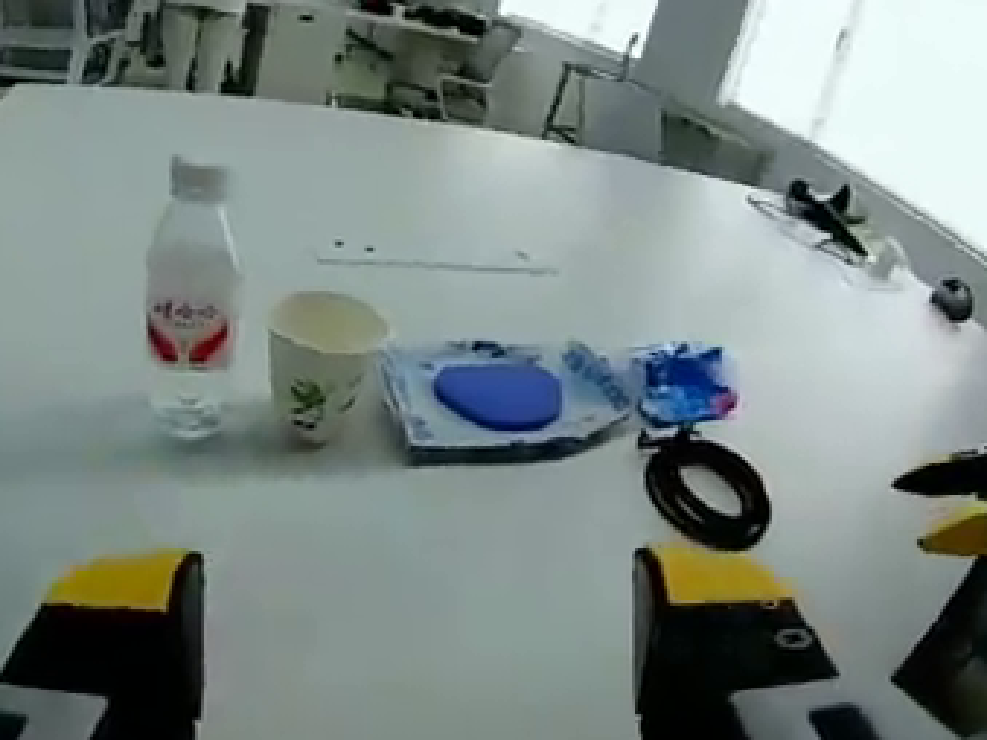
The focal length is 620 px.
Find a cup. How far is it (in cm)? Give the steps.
Pixel: (327, 336)
Opposite edges: (285, 419), (343, 295)
Size in the image = sqrt((343 - 285)**2 + (419 - 295)**2) = 137 px
Real size ~ 8.7 cm
Depth = focal length * real size / size in the image = 620 * 8.7 / 137 = 39.4 cm
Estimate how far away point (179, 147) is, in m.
0.782
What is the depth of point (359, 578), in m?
0.305
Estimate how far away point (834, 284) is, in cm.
106.4
